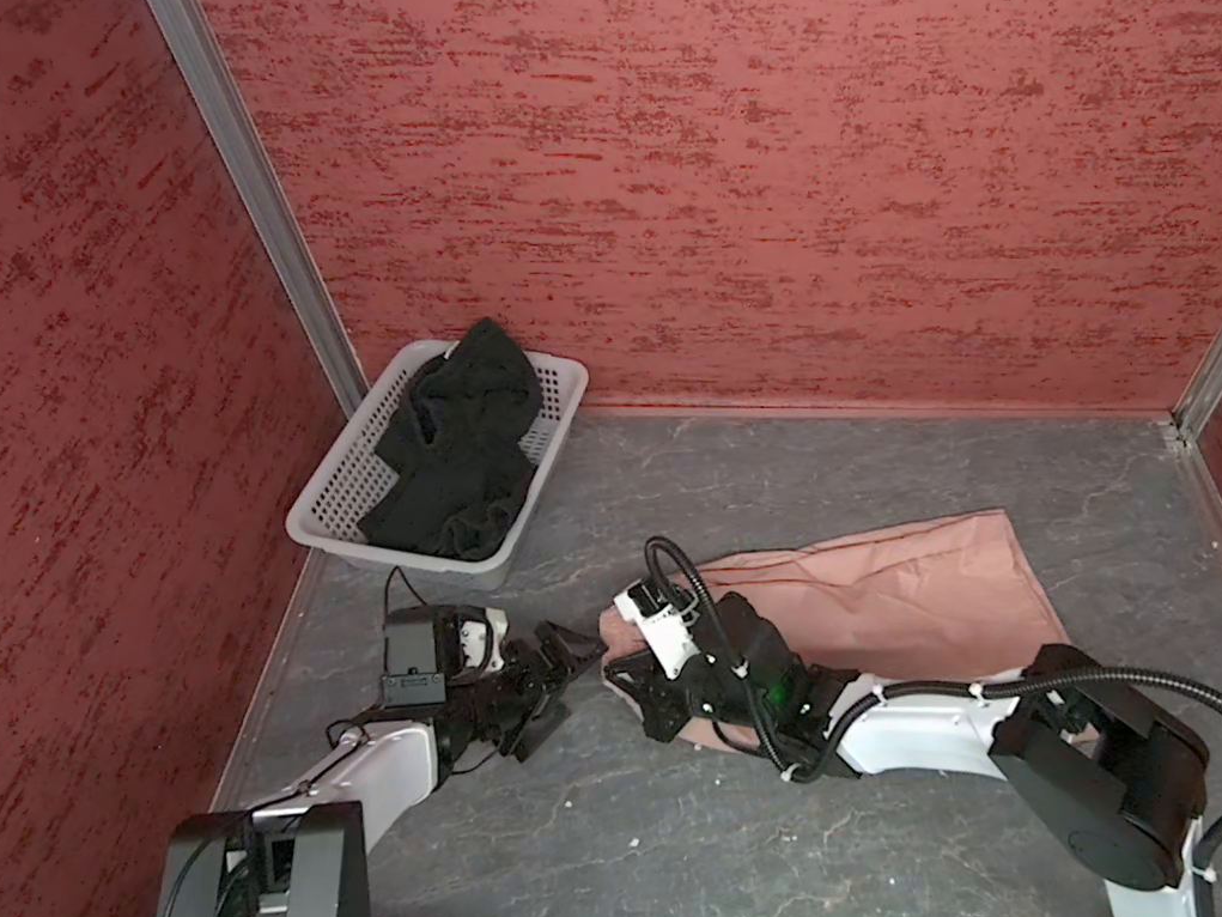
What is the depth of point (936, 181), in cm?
98.0
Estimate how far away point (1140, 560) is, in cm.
107.7
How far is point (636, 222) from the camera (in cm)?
102.2
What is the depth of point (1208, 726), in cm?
94.6
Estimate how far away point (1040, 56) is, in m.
0.88
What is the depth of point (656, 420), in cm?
123.3
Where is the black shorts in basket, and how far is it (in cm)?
(473, 406), 110.8 cm
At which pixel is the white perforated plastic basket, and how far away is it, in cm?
(559, 381), 116.3 cm
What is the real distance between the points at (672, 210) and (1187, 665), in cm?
79.2
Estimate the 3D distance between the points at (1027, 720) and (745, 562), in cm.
54.9
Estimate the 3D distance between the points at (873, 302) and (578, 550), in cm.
49.2
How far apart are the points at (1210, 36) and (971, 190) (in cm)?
26.5
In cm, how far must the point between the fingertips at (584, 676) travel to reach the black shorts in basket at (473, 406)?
40.5
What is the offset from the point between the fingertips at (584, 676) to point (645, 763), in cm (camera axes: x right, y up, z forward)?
6.4, -9.1, 0.2
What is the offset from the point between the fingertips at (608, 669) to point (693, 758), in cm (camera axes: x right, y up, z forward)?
8.3, -10.3, 4.6
